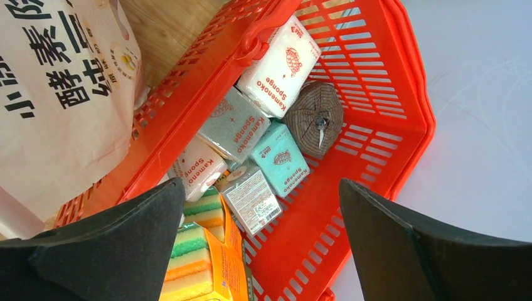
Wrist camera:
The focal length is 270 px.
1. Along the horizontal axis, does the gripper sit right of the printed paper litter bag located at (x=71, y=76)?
Yes
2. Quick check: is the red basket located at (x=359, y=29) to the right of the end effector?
Yes
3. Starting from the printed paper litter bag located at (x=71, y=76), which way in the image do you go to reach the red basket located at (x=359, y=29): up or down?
Up
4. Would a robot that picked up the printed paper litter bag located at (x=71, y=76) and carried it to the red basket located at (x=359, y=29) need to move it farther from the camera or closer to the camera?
Farther
